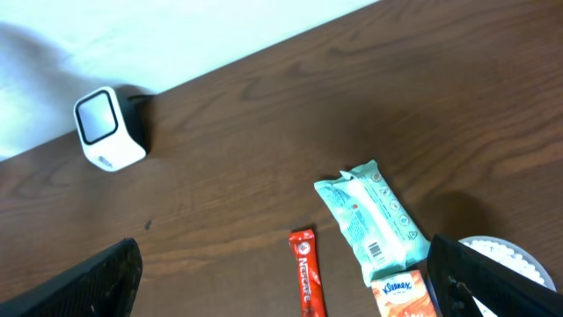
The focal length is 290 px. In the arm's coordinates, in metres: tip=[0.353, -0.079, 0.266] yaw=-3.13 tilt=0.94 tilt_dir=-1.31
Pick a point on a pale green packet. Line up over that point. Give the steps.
Pale green packet: at (390, 245)
Spot straight below the gripper: (354, 291)
Error right in the picture ≈ 0.046 m
Error up in the picture ≈ 0.046 m
Picture right, in the arm's axes = (cos(yaw), sin(yaw)) = (cos(-3.13), sin(-3.13)) = (-1.000, -0.012)
Picture up, in the arm's axes = (-sin(yaw), cos(yaw)) = (0.012, -1.000)
Move = error right · picture right + error up · picture up = 0.046 · (-1.000, -0.012) + 0.046 · (0.012, -1.000) = (-0.045, -0.047) m
Goal = tip + move = (0.353, -0.079) + (-0.045, -0.047) = (0.308, -0.126) m
Length of the move = √((-0.045)² + (-0.047)²) = 0.065 m
Lined up before the move (within 0.02 m)? 0.065 ≥ 0.02, so no
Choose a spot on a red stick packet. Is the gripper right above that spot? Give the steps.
Red stick packet: at (302, 238)
Spot straight below the gripper: (354, 291)
Error right in the picture ≈ -0.058 m
Error up in the picture ≈ 0.062 m
Picture right, in the arm's axes = (cos(yaw), sin(yaw)) = (cos(-3.13), sin(-3.13)) = (-1.000, -0.012)
Picture up, in the arm's axes = (-sin(yaw), cos(yaw)) = (0.012, -1.000)
Move = error right · picture right + error up · picture up = -0.058 · (-1.000, -0.012) + 0.062 · (0.012, -1.000) = (0.059, -0.061) m
Goal = tip + move = (0.353, -0.079) + (0.059, -0.061) = (0.412, -0.140) m
Length of the move = √(0.059² + (-0.061)²) = 0.085 m
Lined up (within 0.02 m)? 0.085 ≥ 0.02, so no
